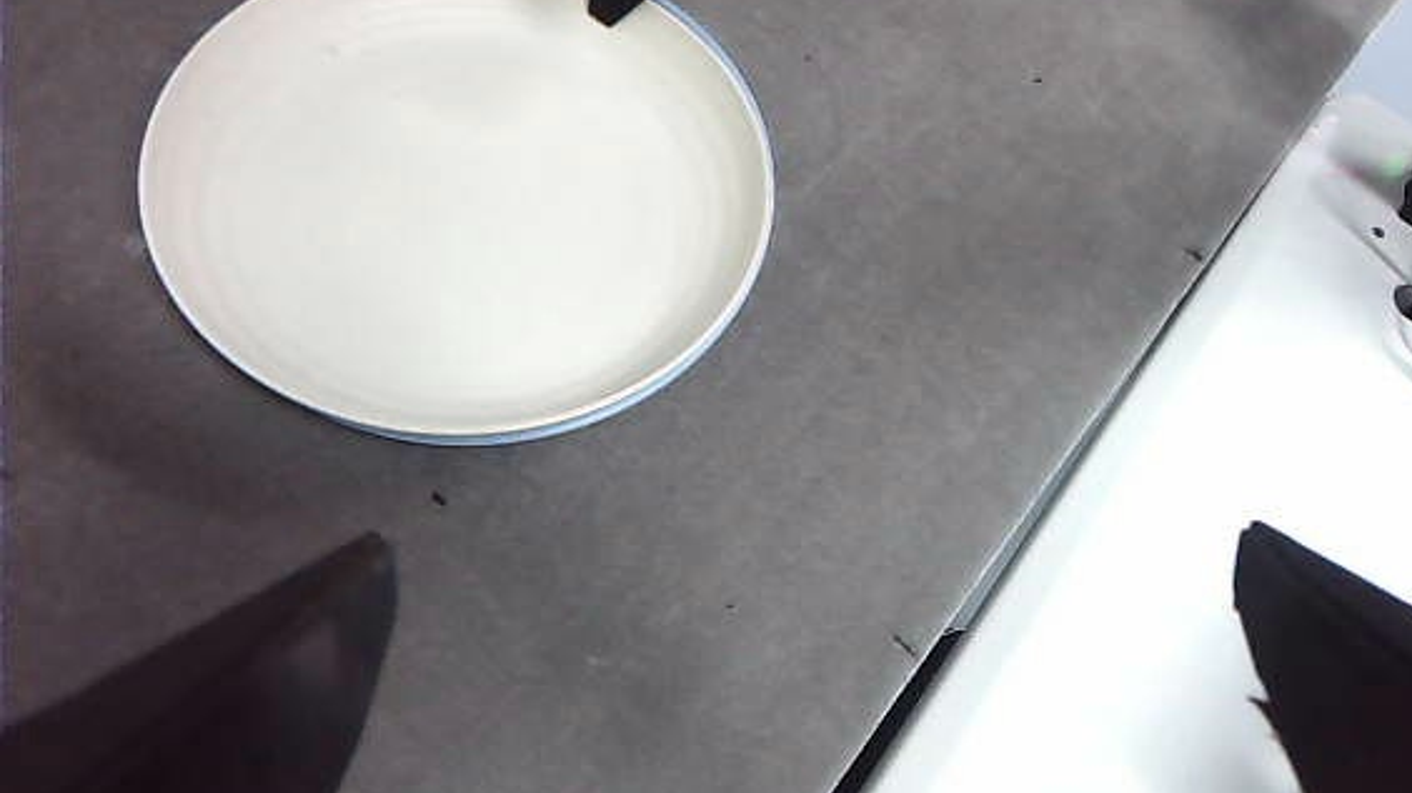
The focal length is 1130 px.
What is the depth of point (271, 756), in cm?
9.8
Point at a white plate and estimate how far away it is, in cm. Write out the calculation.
Location: (451, 223)
Edge pixels: (138, 193), (772, 193)
Span in pixels = 772 - 138 = 634 px
Real span ~ 21.3 cm
Distance = focal length * real span / span in pixels = 1130 * 21.3 / 634 = 38.0 cm
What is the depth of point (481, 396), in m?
0.379
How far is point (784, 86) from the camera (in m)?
0.480
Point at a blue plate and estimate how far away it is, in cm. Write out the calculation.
Location: (539, 429)
Edge pixels: (138, 193), (772, 193)
Span in pixels = 772 - 138 = 634 px
Real span ~ 21.3 cm
Distance = focal length * real span / span in pixels = 1130 * 21.3 / 634 = 38.0 cm
